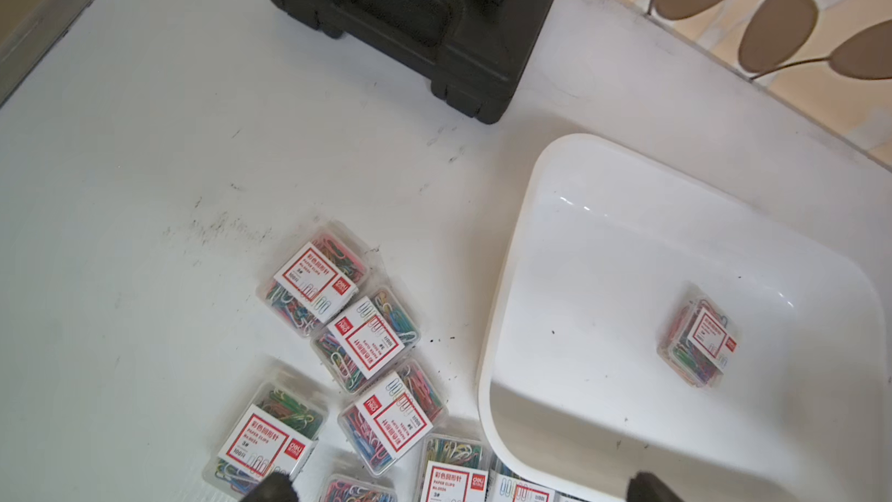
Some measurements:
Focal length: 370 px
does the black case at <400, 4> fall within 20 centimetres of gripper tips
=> Nope
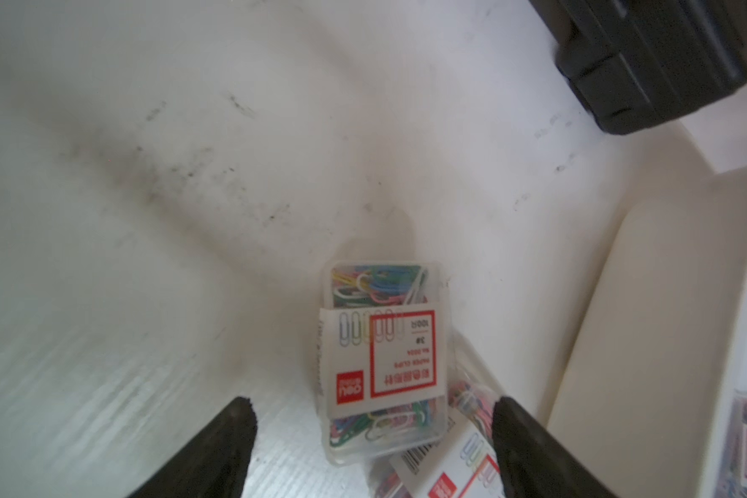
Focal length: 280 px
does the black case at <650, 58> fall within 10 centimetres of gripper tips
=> Nope
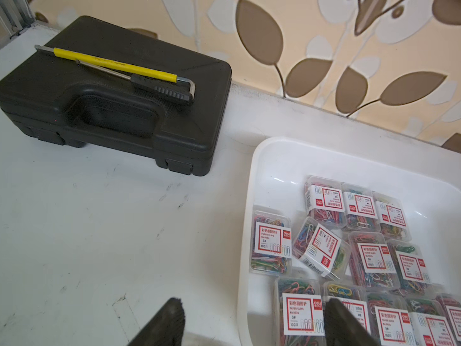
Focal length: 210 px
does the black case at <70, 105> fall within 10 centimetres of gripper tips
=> Nope
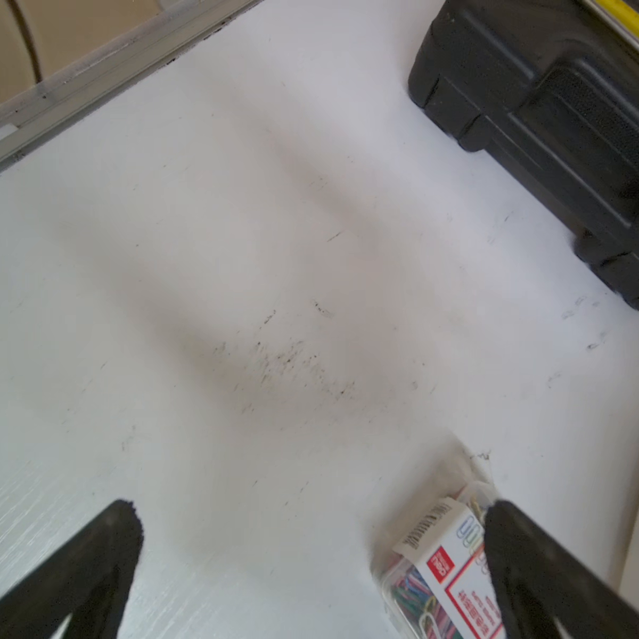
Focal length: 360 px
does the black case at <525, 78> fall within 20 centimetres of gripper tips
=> Nope
